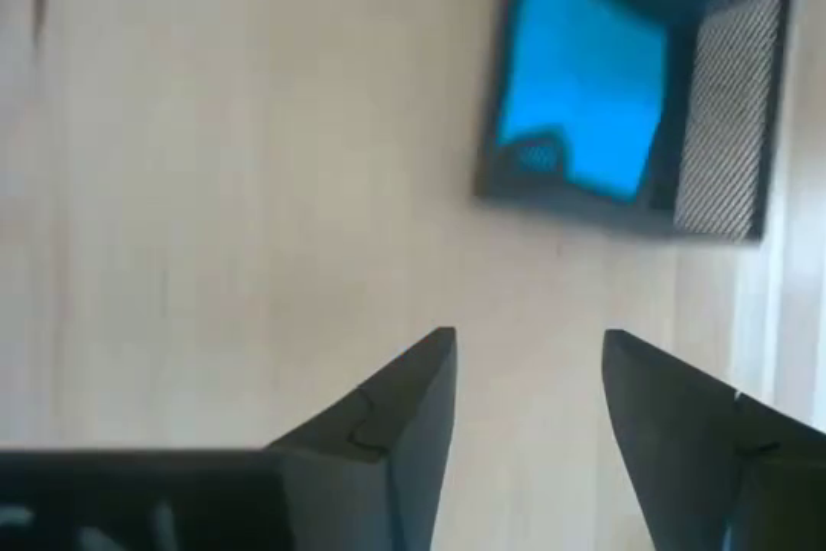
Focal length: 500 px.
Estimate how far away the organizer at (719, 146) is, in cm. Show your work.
Actual size ≈ 11.3 cm
Opposite edges: (490, 95), (776, 123)
Size in the image = sqrt((776 - 490)^2 + (123 - 95)^2) = 287 px
Distance from the camera = focal length * actual size / size in the image = 500 * 11.3 / 287 = 19.7 cm
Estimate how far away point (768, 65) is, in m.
0.194
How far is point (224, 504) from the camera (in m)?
0.035
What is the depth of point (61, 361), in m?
0.130
